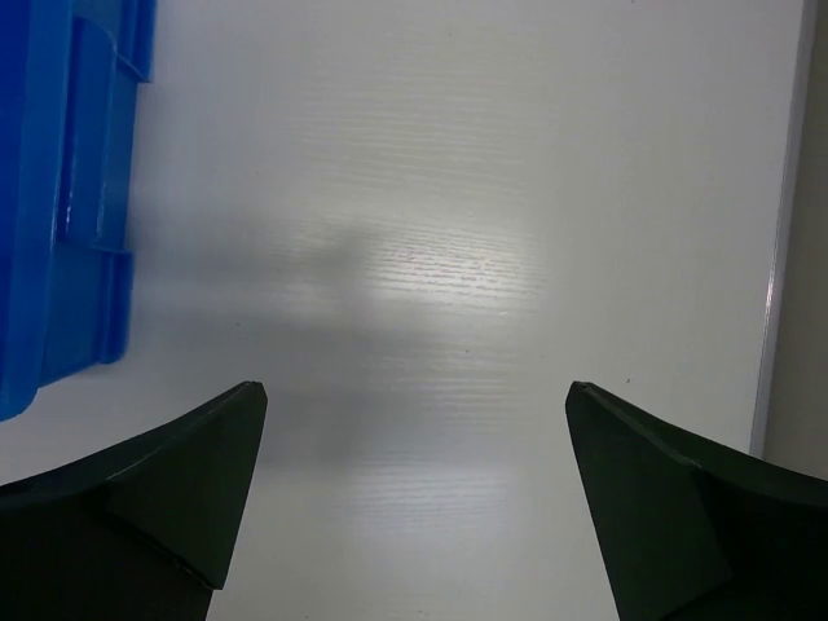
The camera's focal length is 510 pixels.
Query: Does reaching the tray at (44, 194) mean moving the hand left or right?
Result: Left for the tray at (44, 194).
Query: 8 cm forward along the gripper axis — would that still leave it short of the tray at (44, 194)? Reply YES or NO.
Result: NO
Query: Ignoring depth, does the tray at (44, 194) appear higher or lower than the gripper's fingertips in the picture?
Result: The tray at (44, 194) is higher in the picture.
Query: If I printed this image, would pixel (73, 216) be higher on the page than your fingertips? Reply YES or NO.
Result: YES.
